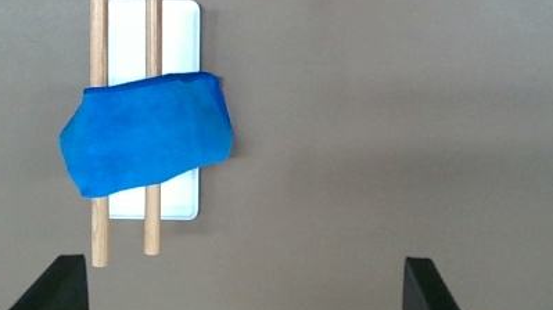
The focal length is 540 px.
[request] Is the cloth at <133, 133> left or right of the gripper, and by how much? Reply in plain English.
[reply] I need to move sideways to line up with the cloth at <133, 133>, and the move is 4.6 in left.
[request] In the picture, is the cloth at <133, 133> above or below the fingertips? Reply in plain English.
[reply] In the picture, the cloth at <133, 133> is above the fingertips.
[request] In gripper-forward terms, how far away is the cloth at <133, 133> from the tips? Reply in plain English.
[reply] Moving straight along its axis, the tool tip reaches the level of the cloth at <133, 133> after 12.0 in.
